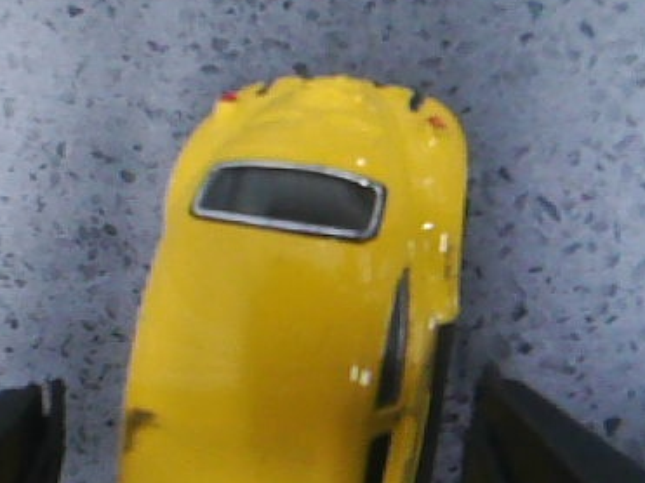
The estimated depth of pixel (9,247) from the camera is 6.4 in.
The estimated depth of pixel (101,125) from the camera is 6.2 in.
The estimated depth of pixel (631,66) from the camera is 5.3 in.
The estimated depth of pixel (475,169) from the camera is 5.5 in.
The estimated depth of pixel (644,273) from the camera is 5.3 in.
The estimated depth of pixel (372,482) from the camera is 4.5 in.
